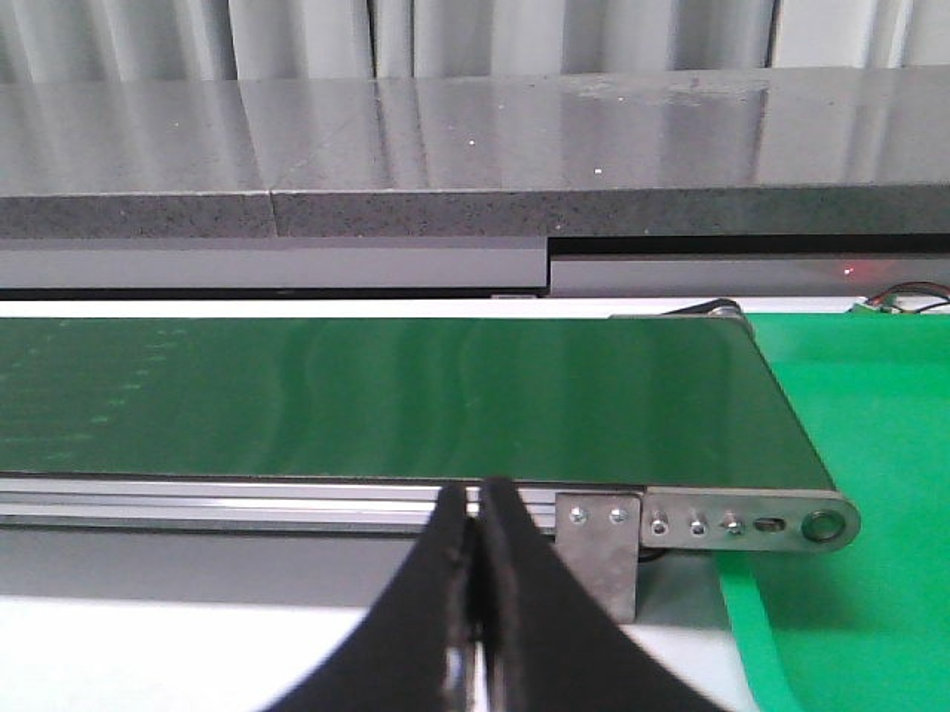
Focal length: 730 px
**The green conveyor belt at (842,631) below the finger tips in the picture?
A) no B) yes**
B

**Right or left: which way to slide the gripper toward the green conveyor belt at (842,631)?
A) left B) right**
B

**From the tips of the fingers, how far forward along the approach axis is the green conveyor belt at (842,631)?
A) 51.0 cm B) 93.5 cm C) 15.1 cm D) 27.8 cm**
C

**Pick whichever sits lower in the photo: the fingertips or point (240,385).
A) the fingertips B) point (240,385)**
A

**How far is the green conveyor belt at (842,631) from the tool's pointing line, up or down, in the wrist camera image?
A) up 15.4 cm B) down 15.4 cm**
B

